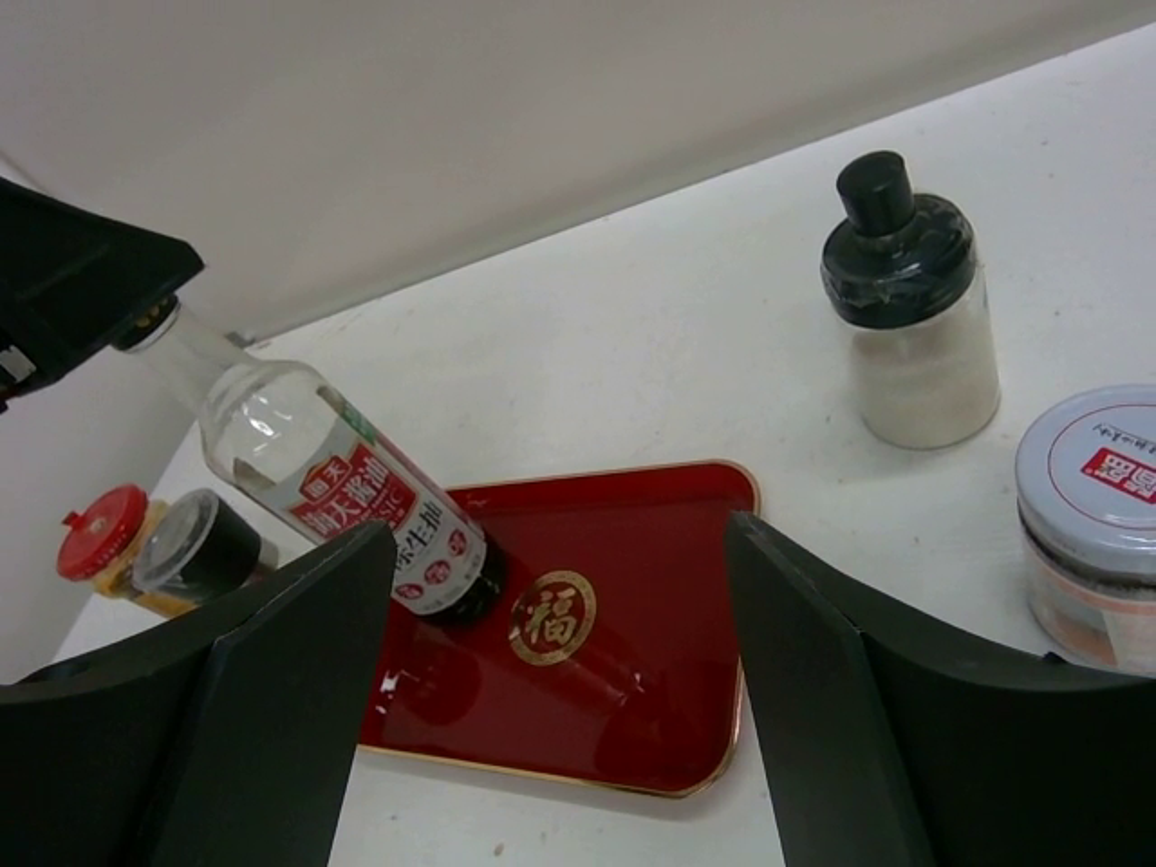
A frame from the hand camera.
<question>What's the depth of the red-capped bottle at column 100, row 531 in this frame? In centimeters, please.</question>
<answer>42.6 centimeters</answer>
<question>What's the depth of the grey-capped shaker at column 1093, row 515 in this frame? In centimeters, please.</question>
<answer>20.5 centimeters</answer>
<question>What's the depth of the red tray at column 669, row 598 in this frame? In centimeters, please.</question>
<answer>36.3 centimeters</answer>
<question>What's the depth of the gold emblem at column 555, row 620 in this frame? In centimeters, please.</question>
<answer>39.0 centimeters</answer>
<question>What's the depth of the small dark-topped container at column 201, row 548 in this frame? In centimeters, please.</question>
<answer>37.0 centimeters</answer>
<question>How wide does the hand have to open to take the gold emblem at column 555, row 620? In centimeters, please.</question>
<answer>5.6 centimeters</answer>
